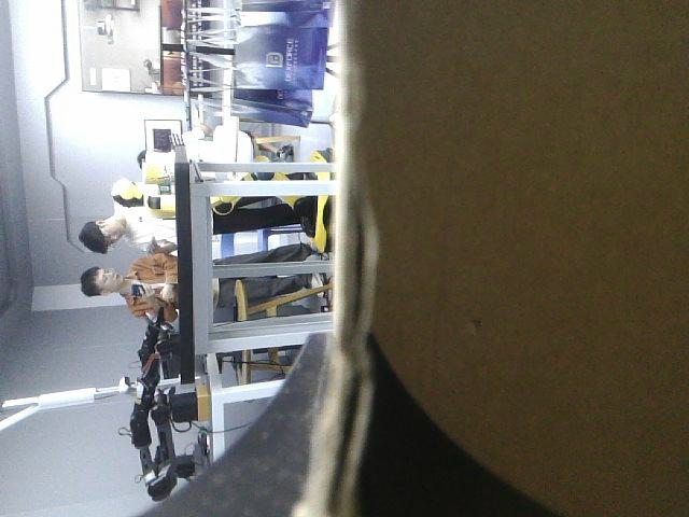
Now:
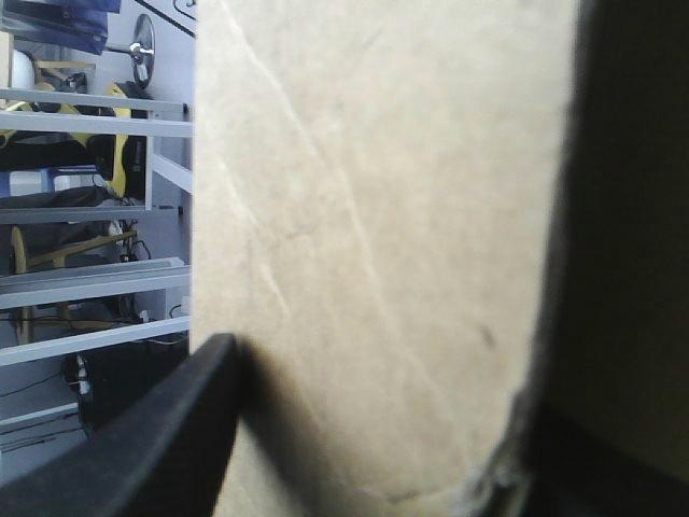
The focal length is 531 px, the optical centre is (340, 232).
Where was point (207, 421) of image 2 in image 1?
on the gripper
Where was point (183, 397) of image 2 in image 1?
on the gripper
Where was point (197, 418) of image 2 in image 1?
on the gripper
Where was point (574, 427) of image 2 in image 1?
on the gripper
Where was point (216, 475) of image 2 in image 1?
on the gripper
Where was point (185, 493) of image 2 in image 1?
on the gripper
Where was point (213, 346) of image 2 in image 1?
on the gripper
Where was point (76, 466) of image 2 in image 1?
on the gripper
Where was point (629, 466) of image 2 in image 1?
on the gripper
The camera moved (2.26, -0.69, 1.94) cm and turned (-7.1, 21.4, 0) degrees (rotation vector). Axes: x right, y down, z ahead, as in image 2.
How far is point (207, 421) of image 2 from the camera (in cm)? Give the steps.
Same point in image 1: it moves with the camera, so can't triangulate
Depth ≈ 9.3 cm
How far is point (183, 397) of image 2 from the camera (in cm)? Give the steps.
Same point in image 1: it moves with the camera, so can't triangulate
Depth ≈ 8.7 cm
